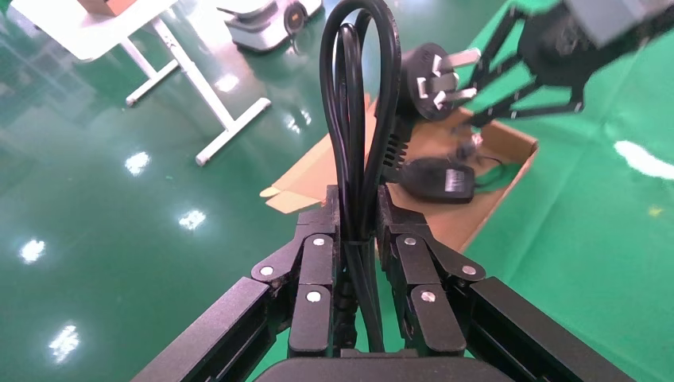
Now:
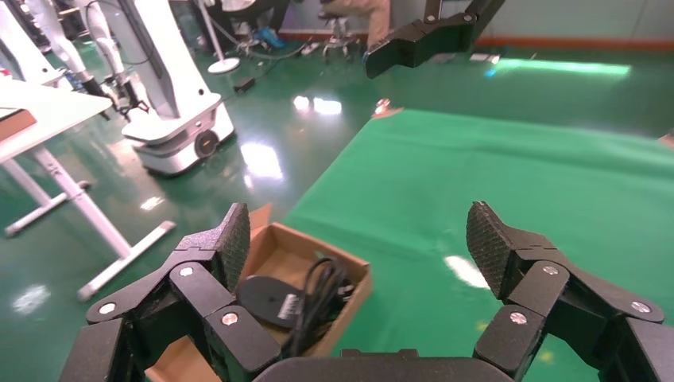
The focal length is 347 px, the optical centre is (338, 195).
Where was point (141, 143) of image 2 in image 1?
[231, 16]
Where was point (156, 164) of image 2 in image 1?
[247, 39]
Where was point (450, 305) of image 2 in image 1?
[617, 188]
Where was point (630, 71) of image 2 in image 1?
out of view
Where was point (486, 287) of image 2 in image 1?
[662, 176]
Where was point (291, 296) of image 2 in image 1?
[451, 170]
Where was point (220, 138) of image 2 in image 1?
[308, 12]
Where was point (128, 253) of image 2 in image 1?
[232, 126]
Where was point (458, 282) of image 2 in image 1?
[628, 169]
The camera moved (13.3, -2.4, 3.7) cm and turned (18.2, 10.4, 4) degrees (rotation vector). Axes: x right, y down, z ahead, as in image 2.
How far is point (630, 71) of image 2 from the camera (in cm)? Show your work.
In image 1: out of view, so can't triangulate
Depth by eye ≈ 223.9 cm
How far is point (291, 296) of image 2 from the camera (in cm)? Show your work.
In image 1: (451, 170)
Lens distortion: small
With the camera's turn undone = (451, 170) rotated by (-18.2, -10.4, -4) degrees = (388, 275)
Disparity in x = 388 − 291 = 97 px
Pixels from centre = 388 − 338 = 50 px
Depth = (focal length × move right − pixels from centre × move ahead) ÷ disparity = (347 × 13.3 − 50 × 3.7) ÷ 97 = (4615.1 − 185) ÷ 97 = 4430.1 ÷ 97 = 45.7 cm
